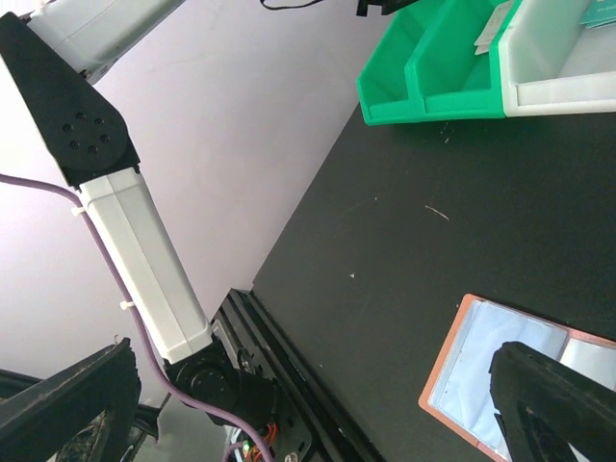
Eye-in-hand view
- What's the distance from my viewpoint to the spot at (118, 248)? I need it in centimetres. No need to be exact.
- Around 33 centimetres
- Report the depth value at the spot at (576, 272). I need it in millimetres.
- Around 270 millimetres
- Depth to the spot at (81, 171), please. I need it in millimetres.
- Around 314 millimetres
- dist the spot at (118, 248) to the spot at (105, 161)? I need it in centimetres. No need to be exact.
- Around 8 centimetres
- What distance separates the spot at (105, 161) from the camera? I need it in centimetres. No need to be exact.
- Around 32 centimetres
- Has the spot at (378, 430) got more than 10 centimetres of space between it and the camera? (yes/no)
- Yes
